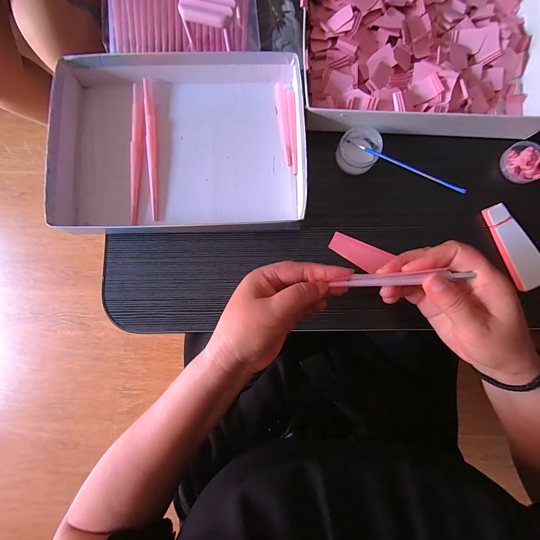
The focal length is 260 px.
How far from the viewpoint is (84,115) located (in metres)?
0.345

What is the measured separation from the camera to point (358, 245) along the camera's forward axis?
33.1cm

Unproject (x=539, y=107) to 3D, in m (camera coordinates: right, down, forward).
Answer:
(0.343, -0.207, 0.332)

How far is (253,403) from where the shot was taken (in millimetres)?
321

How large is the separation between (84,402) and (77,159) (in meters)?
0.797

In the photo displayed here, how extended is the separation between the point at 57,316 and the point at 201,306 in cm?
81.1

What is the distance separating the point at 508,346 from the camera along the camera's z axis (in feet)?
0.687

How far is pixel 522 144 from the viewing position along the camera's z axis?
33.8cm

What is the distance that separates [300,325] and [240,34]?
404mm

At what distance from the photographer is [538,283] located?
0.316 meters

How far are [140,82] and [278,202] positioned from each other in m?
0.239

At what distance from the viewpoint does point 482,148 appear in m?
0.341

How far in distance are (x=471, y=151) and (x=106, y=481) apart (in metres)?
0.536

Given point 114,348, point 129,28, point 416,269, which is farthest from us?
point 114,348

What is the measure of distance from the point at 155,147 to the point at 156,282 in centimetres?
17.5

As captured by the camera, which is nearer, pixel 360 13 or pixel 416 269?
pixel 416 269

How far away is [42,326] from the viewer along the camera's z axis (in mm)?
845

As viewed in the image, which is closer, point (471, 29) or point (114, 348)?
point (471, 29)

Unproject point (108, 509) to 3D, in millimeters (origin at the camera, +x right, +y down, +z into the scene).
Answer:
(-136, 201, 219)

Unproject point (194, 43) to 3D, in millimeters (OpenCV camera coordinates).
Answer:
(-101, -304, 350)

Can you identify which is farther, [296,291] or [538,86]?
[538,86]

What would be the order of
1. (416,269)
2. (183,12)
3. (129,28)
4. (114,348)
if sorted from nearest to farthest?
1. (416,269)
2. (183,12)
3. (129,28)
4. (114,348)

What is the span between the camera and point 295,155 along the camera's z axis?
33.8 cm
